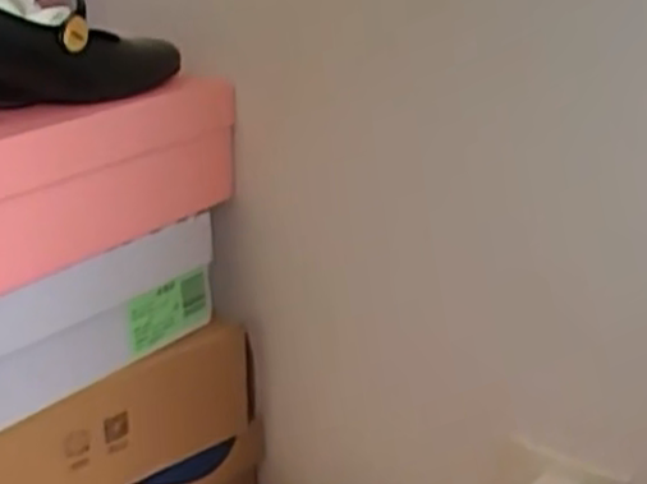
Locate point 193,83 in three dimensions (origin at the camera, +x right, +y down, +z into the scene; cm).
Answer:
(-10.1, -12.3, 74.3)

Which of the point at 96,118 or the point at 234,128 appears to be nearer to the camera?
the point at 96,118

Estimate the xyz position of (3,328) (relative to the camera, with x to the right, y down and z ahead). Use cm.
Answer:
(-21.0, 5.7, 61.4)

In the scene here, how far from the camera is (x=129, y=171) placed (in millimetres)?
686

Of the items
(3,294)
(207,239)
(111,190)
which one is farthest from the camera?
(207,239)

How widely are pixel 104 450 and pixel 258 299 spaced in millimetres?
200

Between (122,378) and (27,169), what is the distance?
0.645 ft

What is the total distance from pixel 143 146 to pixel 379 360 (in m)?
0.335

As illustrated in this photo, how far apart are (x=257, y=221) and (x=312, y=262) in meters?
0.075

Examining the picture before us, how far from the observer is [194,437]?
785mm

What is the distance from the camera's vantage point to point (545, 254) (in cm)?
87.3

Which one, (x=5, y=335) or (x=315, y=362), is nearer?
(x=5, y=335)

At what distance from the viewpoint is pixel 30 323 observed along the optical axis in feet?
2.070

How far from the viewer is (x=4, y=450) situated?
64.1 centimetres

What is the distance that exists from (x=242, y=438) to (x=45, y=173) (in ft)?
1.055

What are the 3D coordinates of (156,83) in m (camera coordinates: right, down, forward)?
(-0.130, -0.123, 0.743)

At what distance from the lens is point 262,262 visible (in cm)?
84.9

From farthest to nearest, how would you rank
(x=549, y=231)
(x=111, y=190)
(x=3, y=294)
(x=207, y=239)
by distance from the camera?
(x=549, y=231) → (x=207, y=239) → (x=111, y=190) → (x=3, y=294)

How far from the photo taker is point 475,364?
902 millimetres

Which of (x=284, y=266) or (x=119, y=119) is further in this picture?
(x=284, y=266)

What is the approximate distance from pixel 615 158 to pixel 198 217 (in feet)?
1.160

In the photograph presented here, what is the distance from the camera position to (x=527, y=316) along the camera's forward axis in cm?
88.8

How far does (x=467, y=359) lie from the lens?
2.959 feet
